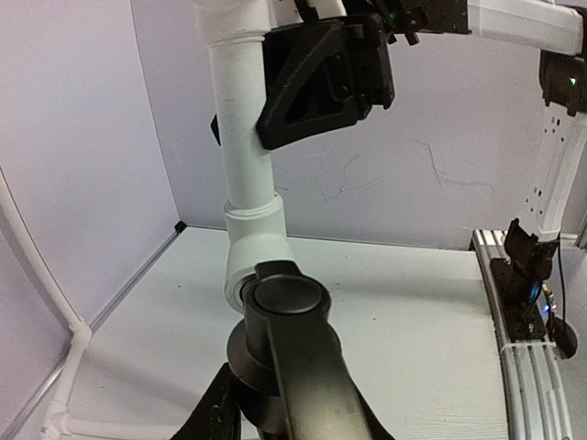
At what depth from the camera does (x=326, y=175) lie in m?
0.65

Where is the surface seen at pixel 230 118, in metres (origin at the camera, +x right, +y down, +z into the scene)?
(-0.025, -0.043, 0.134)

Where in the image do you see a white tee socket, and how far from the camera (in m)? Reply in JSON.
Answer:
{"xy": [249, 239], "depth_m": 0.158}

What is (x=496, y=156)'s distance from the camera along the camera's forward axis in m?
0.51

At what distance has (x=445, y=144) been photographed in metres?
0.53

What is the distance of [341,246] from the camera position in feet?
2.17

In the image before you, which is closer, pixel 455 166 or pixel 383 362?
pixel 383 362

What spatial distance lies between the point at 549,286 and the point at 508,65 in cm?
42.3

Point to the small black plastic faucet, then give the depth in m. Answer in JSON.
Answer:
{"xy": [290, 307], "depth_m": 0.059}

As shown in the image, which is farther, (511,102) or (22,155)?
(511,102)

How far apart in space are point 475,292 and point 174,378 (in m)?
0.53

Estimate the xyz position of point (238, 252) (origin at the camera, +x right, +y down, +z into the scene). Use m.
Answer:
(-0.024, 0.019, 0.155)

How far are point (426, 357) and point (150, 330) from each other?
1.524ft

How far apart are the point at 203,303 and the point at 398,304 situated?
35.3cm

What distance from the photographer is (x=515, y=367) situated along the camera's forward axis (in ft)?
1.10

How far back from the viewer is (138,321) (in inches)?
20.56

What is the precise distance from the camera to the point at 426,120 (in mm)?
525

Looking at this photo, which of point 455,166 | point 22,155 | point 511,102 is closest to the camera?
point 22,155

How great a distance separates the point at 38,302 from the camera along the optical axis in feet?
1.38
